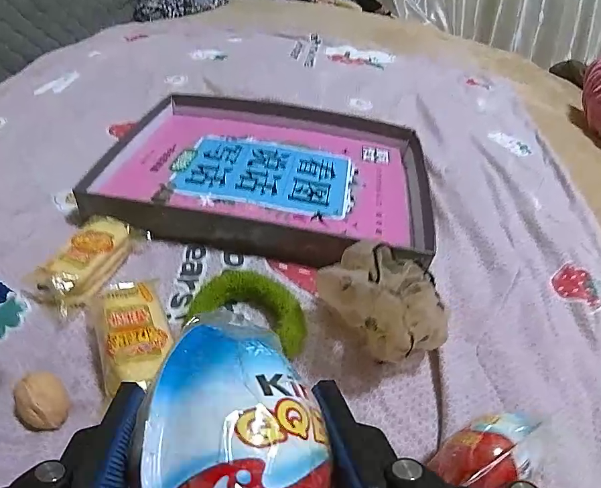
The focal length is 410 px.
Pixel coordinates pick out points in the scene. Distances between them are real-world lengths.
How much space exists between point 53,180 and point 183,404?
0.38 meters

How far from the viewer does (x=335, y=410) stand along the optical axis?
93 millimetres

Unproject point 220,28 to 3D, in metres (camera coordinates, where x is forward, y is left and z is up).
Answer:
(0.890, 0.171, 0.529)

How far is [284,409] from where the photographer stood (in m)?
0.08

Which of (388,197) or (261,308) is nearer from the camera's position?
(261,308)

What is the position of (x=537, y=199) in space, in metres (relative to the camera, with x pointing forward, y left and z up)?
(0.443, -0.292, 0.061)

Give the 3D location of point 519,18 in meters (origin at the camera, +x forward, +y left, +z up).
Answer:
(2.082, -1.463, 1.457)

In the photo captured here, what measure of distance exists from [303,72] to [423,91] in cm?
20.2

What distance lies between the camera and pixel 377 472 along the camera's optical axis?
72 millimetres

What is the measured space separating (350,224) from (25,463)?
302 mm

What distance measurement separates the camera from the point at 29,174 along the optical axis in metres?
0.37

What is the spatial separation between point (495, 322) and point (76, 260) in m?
0.31

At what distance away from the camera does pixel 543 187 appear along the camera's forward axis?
18.47 inches

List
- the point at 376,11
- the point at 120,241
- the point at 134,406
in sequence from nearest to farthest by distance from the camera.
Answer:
the point at 134,406, the point at 120,241, the point at 376,11

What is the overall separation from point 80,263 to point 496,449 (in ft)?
0.91

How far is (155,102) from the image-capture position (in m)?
0.51

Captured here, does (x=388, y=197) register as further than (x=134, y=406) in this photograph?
Yes

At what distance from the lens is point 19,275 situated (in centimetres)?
26.4

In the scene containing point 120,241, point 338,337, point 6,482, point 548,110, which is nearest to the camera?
point 6,482

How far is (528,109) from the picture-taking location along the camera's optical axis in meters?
0.76

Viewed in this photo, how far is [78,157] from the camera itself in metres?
0.40

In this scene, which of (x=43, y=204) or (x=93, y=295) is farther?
(x=43, y=204)

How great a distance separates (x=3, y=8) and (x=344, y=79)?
0.73 meters
